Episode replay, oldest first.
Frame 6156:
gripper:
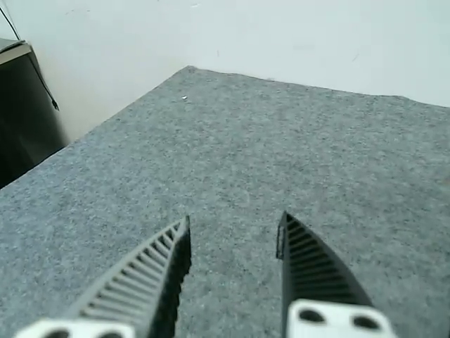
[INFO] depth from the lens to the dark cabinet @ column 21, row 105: 92.2 centimetres.
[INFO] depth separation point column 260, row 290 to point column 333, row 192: 6.9 centimetres.
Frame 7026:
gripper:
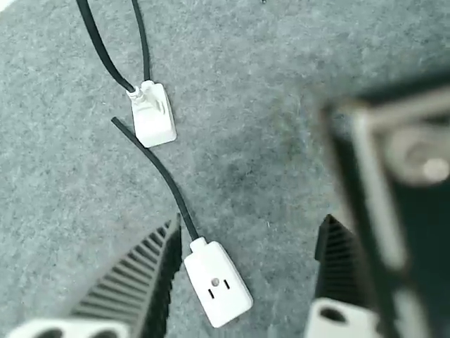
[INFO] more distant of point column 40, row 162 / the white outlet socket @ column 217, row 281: Point column 40, row 162.
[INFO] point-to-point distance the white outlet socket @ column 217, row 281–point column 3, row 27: 33.1 centimetres.
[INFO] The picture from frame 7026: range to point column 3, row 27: 32.1 centimetres.
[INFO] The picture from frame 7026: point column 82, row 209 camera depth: 25.3 centimetres.
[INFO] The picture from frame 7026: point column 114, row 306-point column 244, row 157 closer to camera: Point column 114, row 306.
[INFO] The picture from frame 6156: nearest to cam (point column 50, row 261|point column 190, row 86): Point column 50, row 261.
